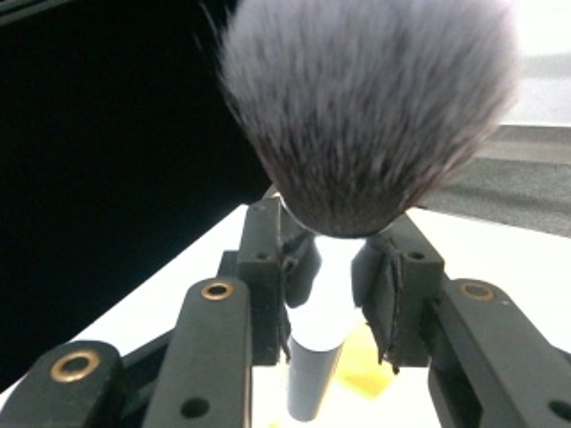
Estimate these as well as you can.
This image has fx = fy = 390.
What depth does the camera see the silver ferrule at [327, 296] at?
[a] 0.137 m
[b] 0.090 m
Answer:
b
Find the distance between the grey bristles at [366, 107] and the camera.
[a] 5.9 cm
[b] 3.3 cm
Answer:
a
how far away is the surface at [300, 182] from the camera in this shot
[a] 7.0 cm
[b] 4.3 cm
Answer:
a
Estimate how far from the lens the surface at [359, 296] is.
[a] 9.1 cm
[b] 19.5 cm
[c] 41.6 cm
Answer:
a
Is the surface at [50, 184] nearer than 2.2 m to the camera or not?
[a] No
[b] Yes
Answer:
b
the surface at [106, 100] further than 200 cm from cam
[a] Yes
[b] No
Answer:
b
